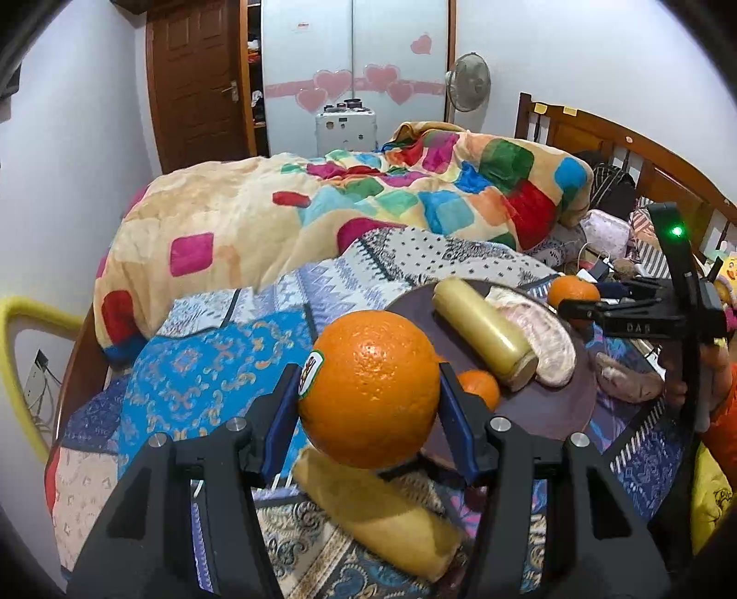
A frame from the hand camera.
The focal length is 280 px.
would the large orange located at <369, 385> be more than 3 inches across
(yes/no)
No.
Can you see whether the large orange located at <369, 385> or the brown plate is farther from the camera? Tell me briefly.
The brown plate, I'd say.
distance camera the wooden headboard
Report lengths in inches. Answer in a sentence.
I'd say 35 inches.
